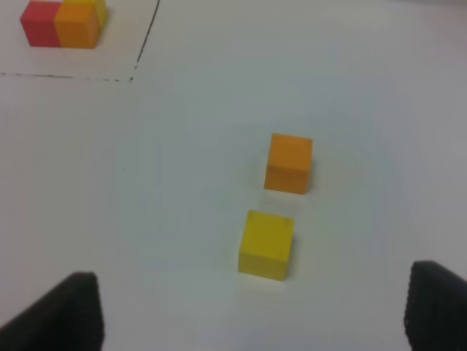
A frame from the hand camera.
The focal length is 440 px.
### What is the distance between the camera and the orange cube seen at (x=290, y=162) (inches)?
16.4 inches

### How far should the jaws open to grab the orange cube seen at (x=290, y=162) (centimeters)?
4.1 centimeters

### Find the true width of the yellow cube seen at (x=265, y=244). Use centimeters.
4.0 centimeters

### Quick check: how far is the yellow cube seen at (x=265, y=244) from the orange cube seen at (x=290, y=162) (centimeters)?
9.0 centimeters

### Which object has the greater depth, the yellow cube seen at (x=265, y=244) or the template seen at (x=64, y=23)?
the template

